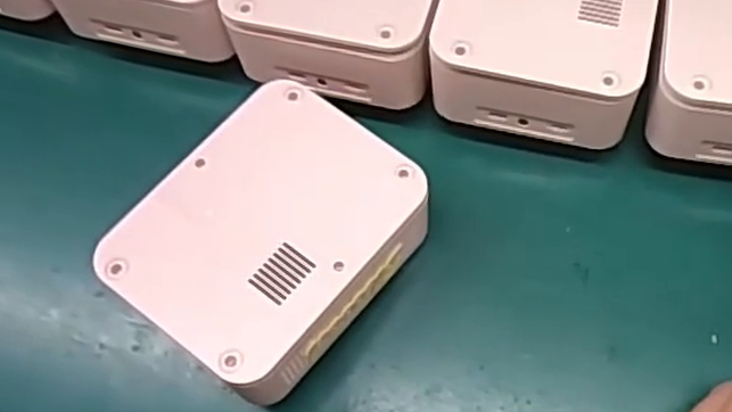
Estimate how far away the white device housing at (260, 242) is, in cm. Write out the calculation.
Edges: (365, 127), (175, 342)
Actual size ≈ 13.5 cm
Apparent size = sqrt((365 - 175)^2 + (342 - 127)^2) = 287 px
Focal length ≈ 800 px
Depth = focal length * actual size / apparent size = 800 * 13.5 / 287 = 37.6 cm
